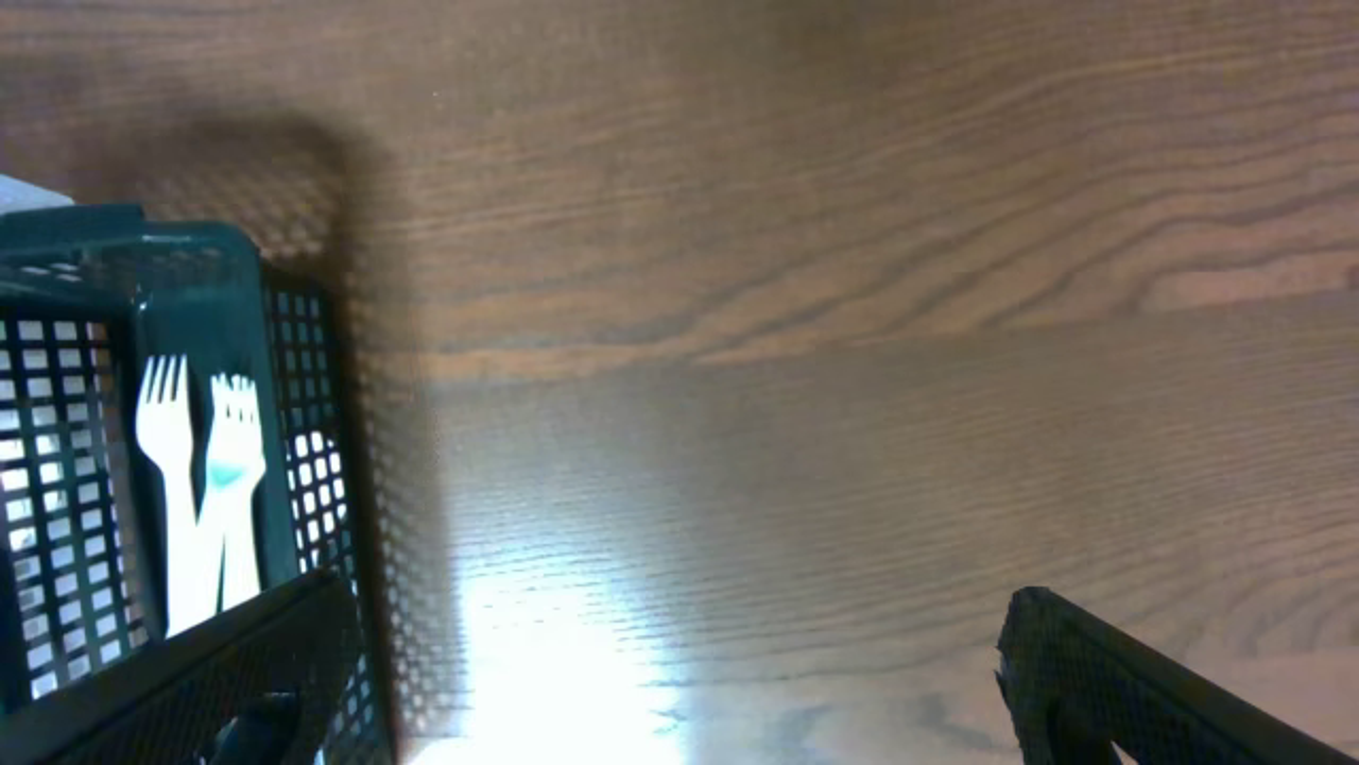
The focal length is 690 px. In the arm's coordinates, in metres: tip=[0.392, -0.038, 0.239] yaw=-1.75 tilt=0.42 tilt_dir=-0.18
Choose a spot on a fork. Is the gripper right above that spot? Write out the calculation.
Fork: pixel (162, 402)
Where the gripper would land: (675, 444)
Offset right in the image ≈ -0.252 m
Offset up in the image ≈ 0.019 m
Image right, in the arm's axes = (cos(yaw), sin(yaw)) = (cos(-1.75), sin(-1.75)) = (-0.178, -0.984)
Image up, in the arm's axes = (-sin(yaw), cos(yaw)) = (0.984, -0.178)
Move = offset right × image right + offset up × image up = -0.252 × (-0.178, -0.984) + 0.019 × (0.984, -0.178) = (0.064, 0.245) m
Goal = tip + move = (0.392, -0.038) + (0.064, 0.245) = (0.456, 0.207) m
Length of the move = √(0.064² + 0.245²) = 0.253 m
Lined up (within 0.02 m)? 0.253 ≥ 0.02, so no
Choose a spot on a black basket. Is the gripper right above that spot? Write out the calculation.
Black basket: pixel (130, 290)
Where the gripper would land: (675, 444)
Offset right in the image ≈ -0.258 m
Offset up in the image ≈ 0.073 m
Image right, in the arm's axes = (cos(yaw), sin(yaw)) = (cos(-1.75), sin(-1.75)) = (-0.178, -0.984)
Image up, in the arm's axes = (-sin(yaw), cos(yaw)) = (0.984, -0.178)
Move = offset right × image right + offset up × image up = -0.258 × (-0.178, -0.984) + 0.073 × (0.984, -0.178) = (0.118, 0.241) m
Goal = tip + move = (0.392, -0.038) + (0.118, 0.241) = (0.510, 0.203) m
Length of the move = √(0.118² + 0.241²) = 0.268 m
Lined up (within 0.02 m)? 0.268 ≥ 0.02, so no
